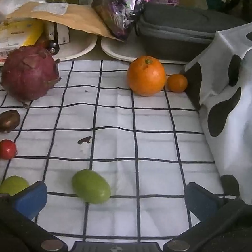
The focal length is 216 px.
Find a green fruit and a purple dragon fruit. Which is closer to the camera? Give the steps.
Green fruit: at (91, 186), depth ≈ 18.1 cm
Purple dragon fruit: at (29, 77), depth ≈ 24.1 cm
Compare the depths: 18.1 < 24.1
Closer to the camera: green fruit
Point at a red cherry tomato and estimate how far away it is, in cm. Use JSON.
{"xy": [7, 149], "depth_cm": 21.3}
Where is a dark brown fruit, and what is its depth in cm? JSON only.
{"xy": [8, 120], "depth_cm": 23.4}
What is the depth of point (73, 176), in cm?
19.4
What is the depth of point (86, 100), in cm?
27.8
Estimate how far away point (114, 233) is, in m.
0.171
